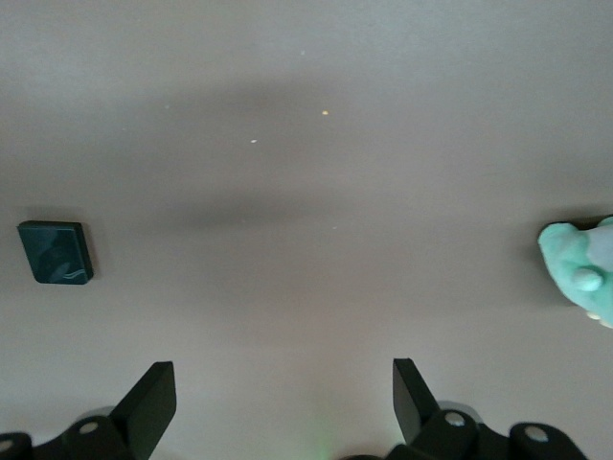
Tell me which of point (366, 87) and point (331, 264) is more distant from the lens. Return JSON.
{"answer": "point (331, 264)"}
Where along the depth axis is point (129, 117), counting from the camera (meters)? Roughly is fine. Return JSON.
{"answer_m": 0.40}
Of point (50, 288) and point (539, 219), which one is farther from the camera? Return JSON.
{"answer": "point (50, 288)"}
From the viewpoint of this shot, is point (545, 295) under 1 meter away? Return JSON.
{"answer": true}
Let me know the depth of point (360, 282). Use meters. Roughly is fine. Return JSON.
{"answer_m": 0.48}
